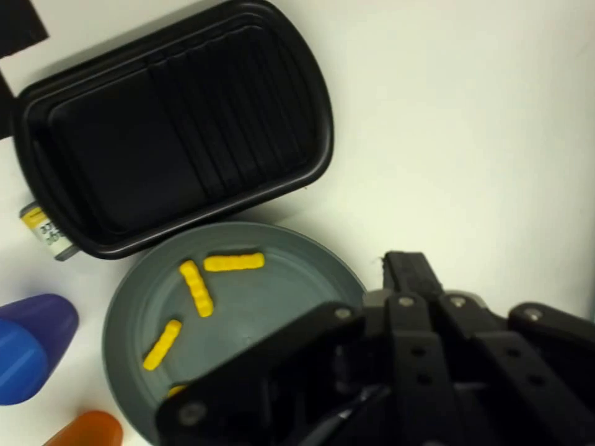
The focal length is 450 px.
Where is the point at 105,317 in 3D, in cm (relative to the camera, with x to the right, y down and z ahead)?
(-16.8, 8.3, 40.6)

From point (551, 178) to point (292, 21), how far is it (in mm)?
270

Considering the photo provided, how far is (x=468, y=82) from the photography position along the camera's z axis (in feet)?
1.272

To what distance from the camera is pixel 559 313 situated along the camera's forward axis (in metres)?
0.118

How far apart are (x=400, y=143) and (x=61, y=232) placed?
304 mm

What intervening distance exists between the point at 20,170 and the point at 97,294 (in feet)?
0.428

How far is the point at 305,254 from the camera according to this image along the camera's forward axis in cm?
41.1

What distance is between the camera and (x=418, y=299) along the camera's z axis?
128mm

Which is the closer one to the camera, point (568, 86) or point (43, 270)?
point (568, 86)

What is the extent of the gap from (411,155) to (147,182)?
0.777 feet

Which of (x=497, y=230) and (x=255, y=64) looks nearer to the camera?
(x=255, y=64)

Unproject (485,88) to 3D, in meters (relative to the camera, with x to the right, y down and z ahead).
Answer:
(0.164, -0.117, 0.389)

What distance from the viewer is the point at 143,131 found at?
1.315 ft

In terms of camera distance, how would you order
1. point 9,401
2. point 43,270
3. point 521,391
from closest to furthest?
point 521,391 → point 9,401 → point 43,270

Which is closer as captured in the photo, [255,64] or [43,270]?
[255,64]

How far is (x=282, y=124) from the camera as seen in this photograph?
0.396 m

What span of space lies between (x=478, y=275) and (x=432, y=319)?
33.5 cm

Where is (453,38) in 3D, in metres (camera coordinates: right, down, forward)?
(0.133, -0.157, 0.381)

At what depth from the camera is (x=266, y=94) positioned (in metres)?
0.391

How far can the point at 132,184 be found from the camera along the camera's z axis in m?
0.412

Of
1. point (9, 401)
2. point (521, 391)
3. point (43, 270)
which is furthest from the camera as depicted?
point (43, 270)

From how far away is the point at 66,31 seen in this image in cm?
39.1

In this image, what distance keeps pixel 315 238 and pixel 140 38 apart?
0.730 ft
